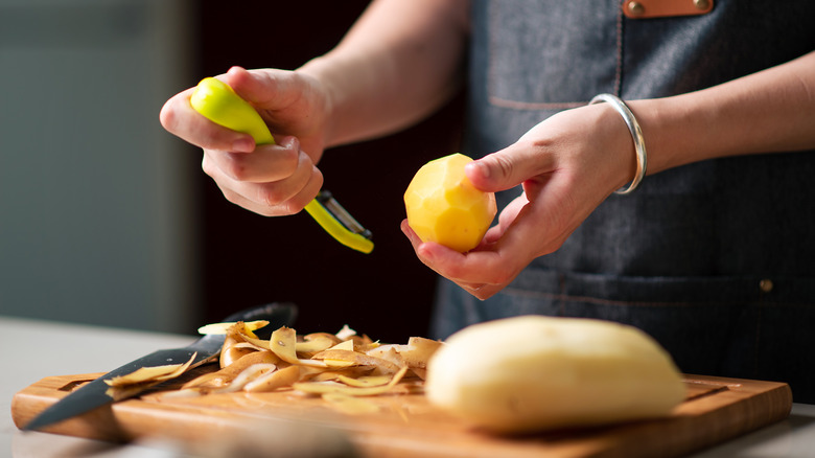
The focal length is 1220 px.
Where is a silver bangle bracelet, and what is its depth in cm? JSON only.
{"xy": [634, 136], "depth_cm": 85.9}
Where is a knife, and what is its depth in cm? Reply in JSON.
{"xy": [161, 359], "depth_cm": 83.4}
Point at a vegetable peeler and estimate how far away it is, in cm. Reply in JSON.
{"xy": [255, 126], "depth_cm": 83.7}
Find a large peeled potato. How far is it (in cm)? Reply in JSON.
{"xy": [553, 374], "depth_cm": 65.2}
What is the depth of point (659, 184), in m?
1.018
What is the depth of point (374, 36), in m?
1.134
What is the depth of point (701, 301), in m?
1.002
